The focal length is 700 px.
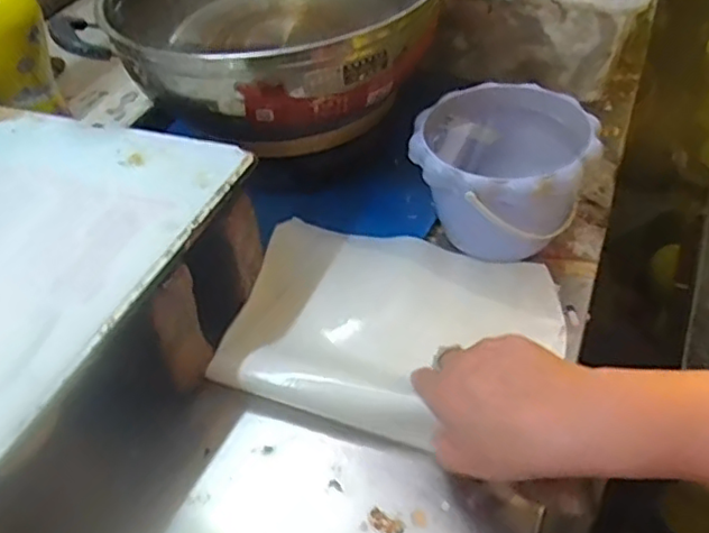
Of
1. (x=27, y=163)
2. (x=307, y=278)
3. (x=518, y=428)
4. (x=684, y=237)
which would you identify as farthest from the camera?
(x=684, y=237)

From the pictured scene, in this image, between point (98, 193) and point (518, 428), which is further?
point (98, 193)

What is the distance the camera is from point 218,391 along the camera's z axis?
563 millimetres

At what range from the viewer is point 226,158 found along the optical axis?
0.560 m

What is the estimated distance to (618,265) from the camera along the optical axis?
112.4 centimetres

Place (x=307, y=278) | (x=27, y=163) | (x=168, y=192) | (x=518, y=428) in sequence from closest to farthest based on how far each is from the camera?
(x=518, y=428), (x=168, y=192), (x=27, y=163), (x=307, y=278)

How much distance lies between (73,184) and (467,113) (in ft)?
1.185

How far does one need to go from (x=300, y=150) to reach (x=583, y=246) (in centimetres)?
28.2

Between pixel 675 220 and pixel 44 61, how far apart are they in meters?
0.948

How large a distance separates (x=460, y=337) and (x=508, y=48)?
0.395 m

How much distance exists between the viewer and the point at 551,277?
628 mm

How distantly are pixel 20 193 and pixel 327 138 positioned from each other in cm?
27.5

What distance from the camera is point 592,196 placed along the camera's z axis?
698mm

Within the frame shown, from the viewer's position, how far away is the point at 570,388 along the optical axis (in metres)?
0.413

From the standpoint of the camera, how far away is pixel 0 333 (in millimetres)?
452

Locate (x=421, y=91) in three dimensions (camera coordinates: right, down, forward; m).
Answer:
(0.093, -0.244, 0.963)

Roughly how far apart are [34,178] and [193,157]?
0.443 feet

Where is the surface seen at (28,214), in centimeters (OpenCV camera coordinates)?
(-25.4, -4.0, 53.9)

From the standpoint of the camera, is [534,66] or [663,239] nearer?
[534,66]

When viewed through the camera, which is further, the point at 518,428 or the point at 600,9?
the point at 600,9

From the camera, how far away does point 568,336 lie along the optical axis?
1.904ft

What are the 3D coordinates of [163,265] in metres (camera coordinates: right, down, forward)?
(-0.134, -0.001, 0.485)

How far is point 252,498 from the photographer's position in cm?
86.3
